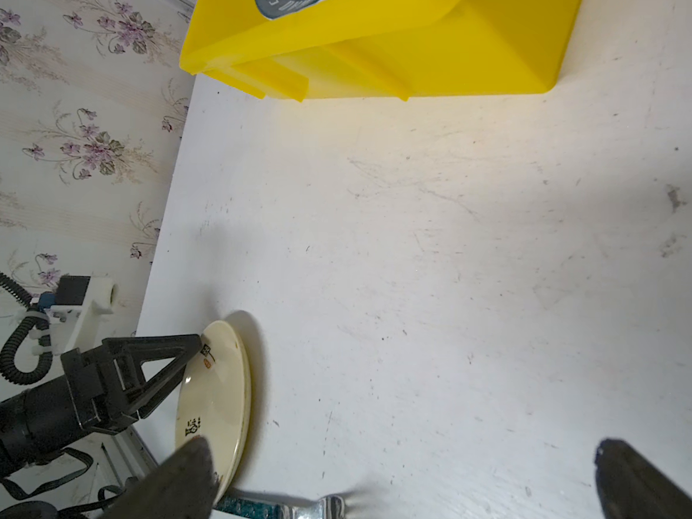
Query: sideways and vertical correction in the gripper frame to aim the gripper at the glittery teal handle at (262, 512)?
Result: Left: 9.8 cm, then down: 20.7 cm
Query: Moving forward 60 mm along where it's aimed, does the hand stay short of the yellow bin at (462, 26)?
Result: Yes
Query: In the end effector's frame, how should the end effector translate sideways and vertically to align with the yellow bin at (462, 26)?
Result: Right: 2.6 cm, then up: 8.5 cm
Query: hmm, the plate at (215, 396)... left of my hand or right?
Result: Left
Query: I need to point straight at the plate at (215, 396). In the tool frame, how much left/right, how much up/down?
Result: Left: 17.7 cm, then down: 21.8 cm
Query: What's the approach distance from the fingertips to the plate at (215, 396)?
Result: 21.6 cm
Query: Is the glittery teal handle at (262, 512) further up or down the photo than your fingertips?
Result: Down
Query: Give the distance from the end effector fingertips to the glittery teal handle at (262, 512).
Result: 25.4 cm
